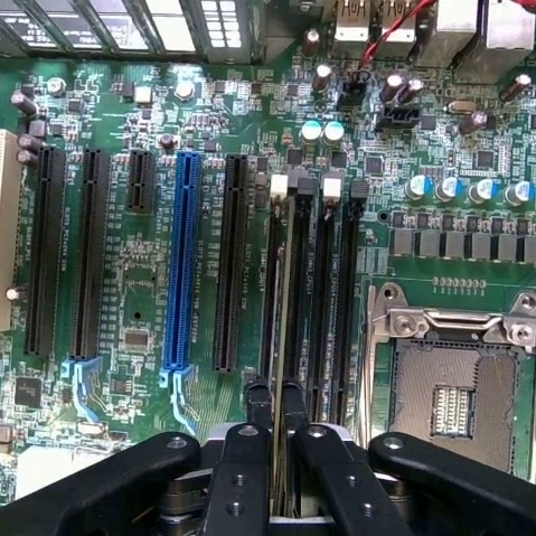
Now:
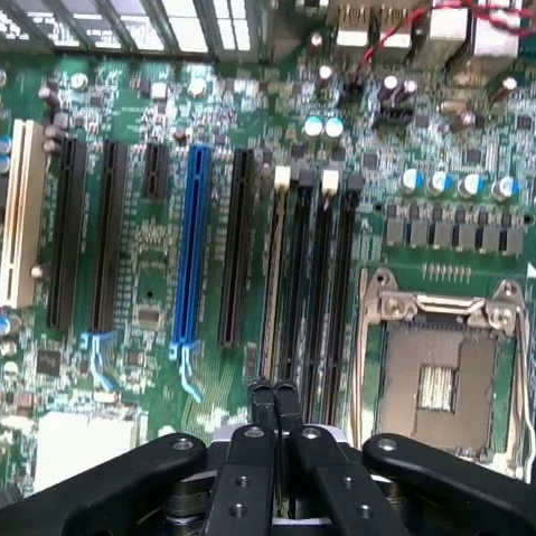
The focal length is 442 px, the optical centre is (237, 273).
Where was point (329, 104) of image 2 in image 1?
[328, 106]
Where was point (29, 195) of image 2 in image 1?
[3, 210]
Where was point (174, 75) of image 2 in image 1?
[159, 77]
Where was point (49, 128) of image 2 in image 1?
[24, 136]
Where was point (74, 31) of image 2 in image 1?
[50, 32]
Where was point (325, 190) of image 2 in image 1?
[326, 199]
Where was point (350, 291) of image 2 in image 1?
[356, 308]
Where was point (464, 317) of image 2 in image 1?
[480, 333]
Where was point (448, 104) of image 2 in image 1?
[456, 103]
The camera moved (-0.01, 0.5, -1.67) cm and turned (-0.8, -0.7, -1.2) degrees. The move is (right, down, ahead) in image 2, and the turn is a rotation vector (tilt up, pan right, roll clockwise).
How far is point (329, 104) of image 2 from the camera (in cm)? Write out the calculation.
Match in image 1: (328, 106)
Lens distortion: small
With the camera's turn undone = (328, 106) rotated by (0.8, 0.7, 1.2) degrees = (338, 100)
Parallax in x = 338 - 329 = 9 px, too small to triangulate
Estimated depth ~ 20.3 cm
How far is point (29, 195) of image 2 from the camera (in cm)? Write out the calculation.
Match in image 1: (3, 210)
Lens distortion: small
With the camera's turn undone = (3, 210) rotated by (0.8, 0.7, 1.2) degrees = (11, 199)
Parallax in x = 11 - 29 = -18 px
Pixels from centre = 11 - 237 = -226 px
Depth = (focal length * move right - pixels from centre * move ahead) / parallax = (442 * (-0.01) - (-226) * (-1.67)) / (-18) = (-4.42 - 377.42) / (-18) = -381.84 / (-18) = 21.2 cm
